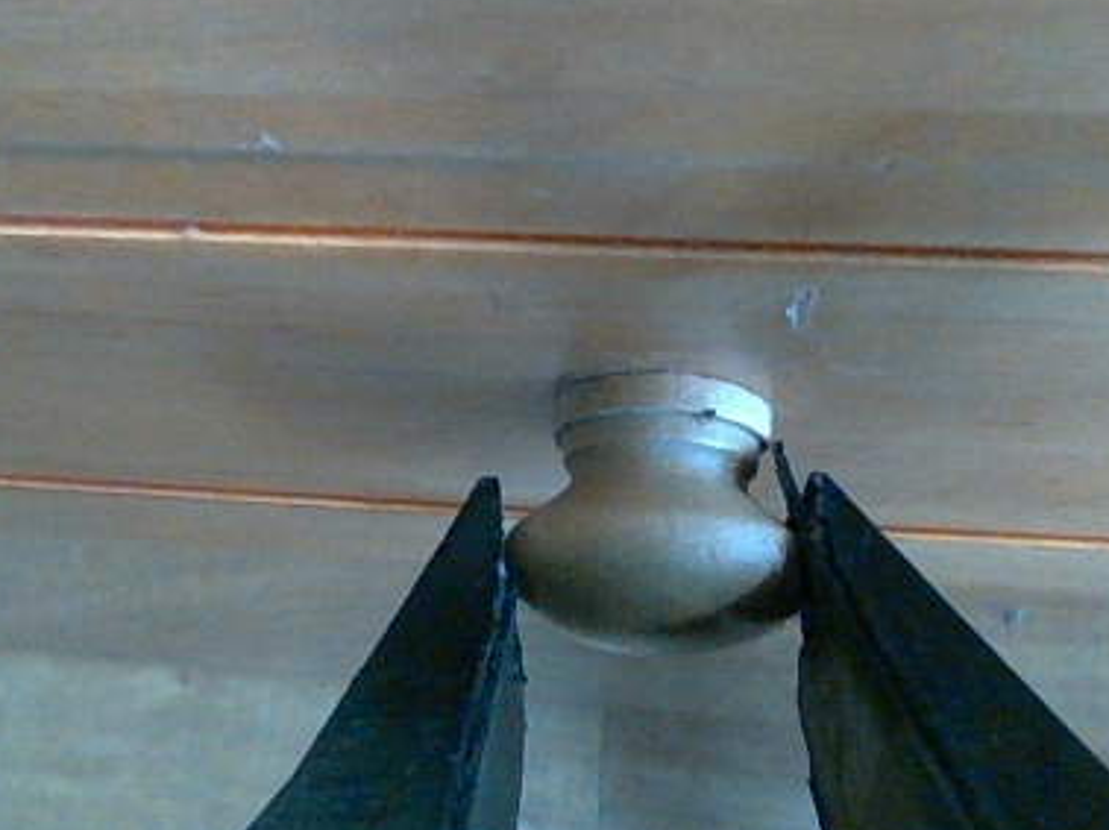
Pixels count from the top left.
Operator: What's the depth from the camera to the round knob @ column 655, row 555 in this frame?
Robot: Its depth is about 0.083 m.
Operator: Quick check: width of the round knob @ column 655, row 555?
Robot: Probably around 0.017 m.
